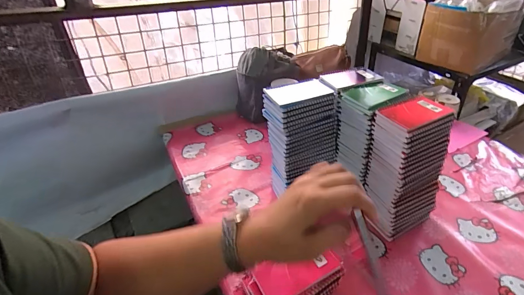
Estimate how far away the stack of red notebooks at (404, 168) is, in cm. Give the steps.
Endpoints: (420, 96), (386, 239)
Physical size ≈ 31.2 cm
Size in pixels = √((420 - 386)² + (239 - 96)²) = 147 px
Focal length ≈ 310 px
Depth = focal length · physical size / size in pixels = 310 · 31.2 / 147 = 65.8 cm
